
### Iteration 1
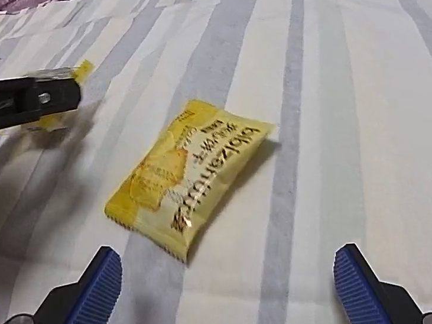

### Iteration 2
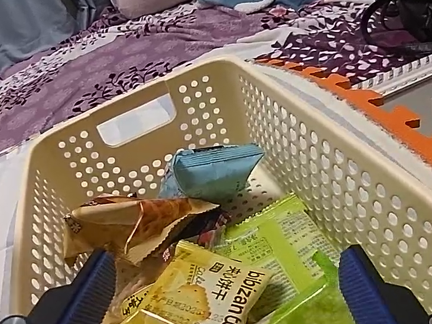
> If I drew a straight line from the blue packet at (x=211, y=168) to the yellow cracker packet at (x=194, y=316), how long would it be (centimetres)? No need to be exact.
12
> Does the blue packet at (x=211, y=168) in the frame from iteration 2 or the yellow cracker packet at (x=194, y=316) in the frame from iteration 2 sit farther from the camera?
blue packet
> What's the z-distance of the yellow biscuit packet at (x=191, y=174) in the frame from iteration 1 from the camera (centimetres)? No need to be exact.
15
